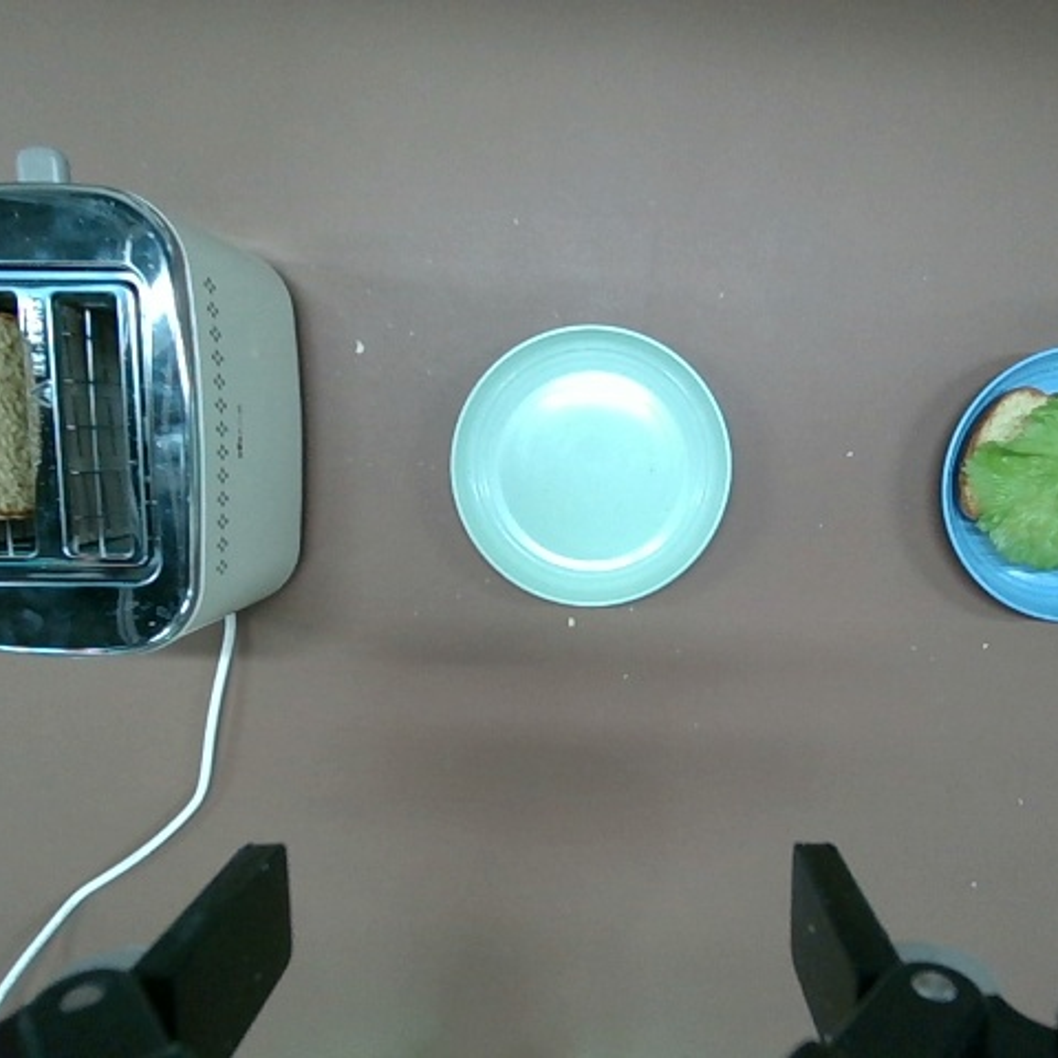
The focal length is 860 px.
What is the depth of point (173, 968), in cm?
11.4
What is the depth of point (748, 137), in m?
0.599
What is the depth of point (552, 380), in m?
0.612
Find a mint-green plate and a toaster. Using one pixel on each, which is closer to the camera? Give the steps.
Mint-green plate: at (594, 452), depth ≈ 62.0 cm
Toaster: at (162, 527), depth ≈ 45.4 cm
Depths: 45.4 < 62.0
Closer to the camera: toaster
